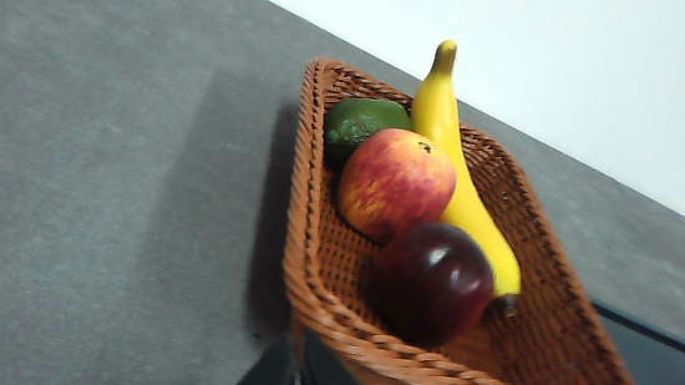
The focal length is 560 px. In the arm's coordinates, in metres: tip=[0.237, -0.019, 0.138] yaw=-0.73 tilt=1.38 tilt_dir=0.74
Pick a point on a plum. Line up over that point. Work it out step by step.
Plum: pixel (435, 280)
Where the gripper would land: below the image
Gap right in the image ~ 0.101 m
Gap up in the image ~ 0.131 m
Image right, in the arm's axes = (cos(yaw), sin(yaw)) = (cos(-0.73), sin(-0.73)) = (0.745, -0.667)
Image up, in the arm's axes = (-sin(yaw), cos(yaw)) = (0.667, 0.745)
Move = gap right * image right + gap up * image up = 0.101 * (0.745, -0.667) + 0.131 * (0.667, 0.745) = (0.163, 0.030) m
Target = tip + move = (0.237, -0.019) + (0.163, 0.030) = (0.400, 0.011) m
Length of the move = sqrt(0.163**2 + 0.030**2) = 0.166 m
Already lined up (within 0.02 m)? 0.166 >= 0.02, so no
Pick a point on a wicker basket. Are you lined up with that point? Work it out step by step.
Wicker basket: pixel (321, 288)
Where the gripper would land: below the image
Gap right in the image ~ 0.034 m
Gap up in the image ~ 0.088 m
Image right, in the arm's axes = (cos(yaw), sin(yaw)) = (cos(-0.73), sin(-0.73)) = (0.745, -0.667)
Image up, in the arm's axes = (-sin(yaw), cos(yaw)) = (0.667, 0.745)
Move = gap right * image right + gap up * image up = 0.034 * (0.745, -0.667) + 0.088 * (0.667, 0.745) = (0.084, 0.043) m
Target = tip + move = (0.237, -0.019) + (0.084, 0.043) = (0.321, 0.024) m
Length of the move = sqrt(0.084**2 + 0.043**2) = 0.094 m
Lined up (within 0.02 m)? 0.094 >= 0.02, so no
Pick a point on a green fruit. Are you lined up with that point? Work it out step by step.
Green fruit: pixel (361, 123)
Where the gripper would land: below the image
Gap right in the image ~ 0.070 m
Gap up in the image ~ 0.274 m
Image right, in the arm's axes = (cos(yaw), sin(yaw)) = (cos(-0.73), sin(-0.73)) = (0.745, -0.667)
Image up, in the arm's axes = (-sin(yaw), cos(yaw)) = (0.667, 0.745)
Move = gap right * image right + gap up * image up = 0.070 * (0.745, -0.667) + 0.274 * (0.667, 0.745) = (0.235, 0.157) m
Target = tip + move = (0.237, -0.019) + (0.235, 0.157) = (0.472, 0.138) m
Length of the move = sqrt(0.235**2 + 0.157**2) = 0.283 m
Lined up (within 0.02 m)? 0.283 >= 0.02, so no
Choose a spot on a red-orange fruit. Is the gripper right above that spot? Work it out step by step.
Red-orange fruit: pixel (394, 182)
Where the gripper would land: below the image
Gap right in the image ~ 0.085 m
Gap up in the image ~ 0.203 m
Image right, in the arm's axes = (cos(yaw), sin(yaw)) = (cos(-0.73), sin(-0.73)) = (0.745, -0.667)
Image up, in the arm's axes = (-sin(yaw), cos(yaw)) = (0.667, 0.745)
Move = gap right * image right + gap up * image up = 0.085 * (0.745, -0.667) + 0.203 * (0.667, 0.745) = (0.199, 0.095) m
Target = tip + move = (0.237, -0.019) + (0.199, 0.095) = (0.436, 0.076) m
Length of the move = sqrt(0.199**2 + 0.095**2) = 0.221 m
Lined up (within 0.02 m)? 0.221 >= 0.02, so no
